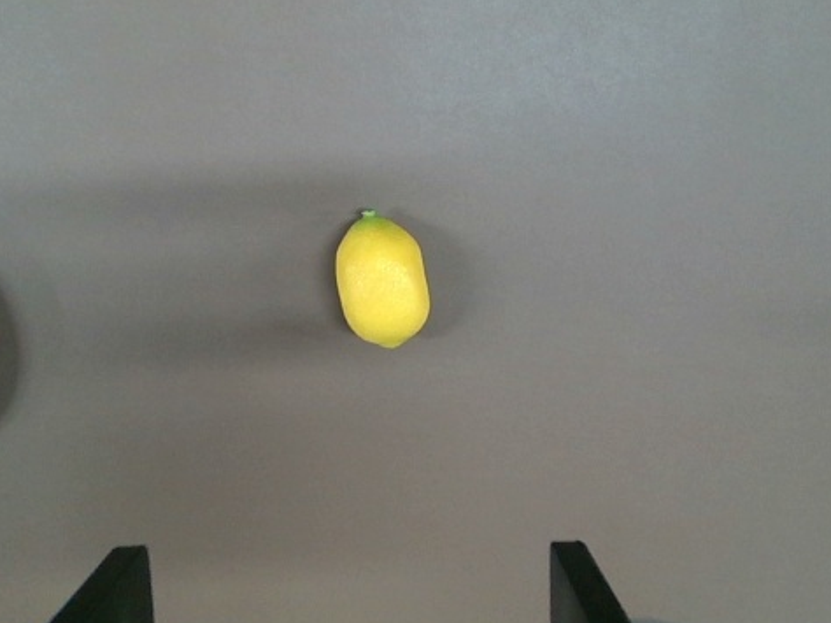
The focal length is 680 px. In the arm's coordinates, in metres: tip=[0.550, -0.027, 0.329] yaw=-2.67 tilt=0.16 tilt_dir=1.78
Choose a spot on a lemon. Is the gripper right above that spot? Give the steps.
Lemon: at (379, 265)
Spot straight below the gripper: (392, 283)
Gap right in the picture: about -0.008 m
Gap up in the picture: about 0.011 m
Picture right, in the arm's axes = (cos(yaw), sin(yaw)) = (cos(-2.67), sin(-2.67)) = (-0.891, -0.454)
Picture up, in the arm's axes = (-sin(yaw), cos(yaw)) = (0.454, -0.891)
Move = gap right * picture right + gap up * picture up = -0.008 * (-0.891, -0.454) + 0.011 * (0.454, -0.891) = (0.012, -0.006) m
New position = tip + move = (0.550, -0.027) + (0.012, -0.006) = (0.562, -0.033) m
Distance to move = sqrt(0.012^2 + (-0.006)^2) = 0.013 m
Lined up (within 0.02 m)? 0.013 < 0.02, so yes
